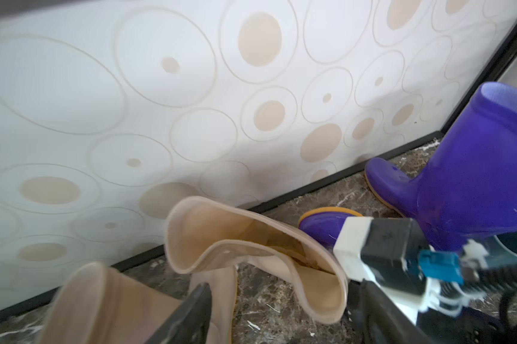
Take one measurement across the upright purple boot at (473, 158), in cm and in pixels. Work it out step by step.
Real span: about 16.8 cm
Edge pixels: (460, 114), (497, 234)
Span in pixels = sqrt((497 - 460)^2 + (234 - 114)^2) = 126 px
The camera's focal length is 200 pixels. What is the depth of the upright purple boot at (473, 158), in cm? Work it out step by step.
Depth = focal length * real span / span in pixels = 200 * 16.8 / 126 = 26.7 cm
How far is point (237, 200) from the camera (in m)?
0.48
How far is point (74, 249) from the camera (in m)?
0.39
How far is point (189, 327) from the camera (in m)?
0.07
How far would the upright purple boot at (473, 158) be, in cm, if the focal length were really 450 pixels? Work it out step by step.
Depth = focal length * real span / span in pixels = 450 * 16.8 / 126 = 60.0 cm
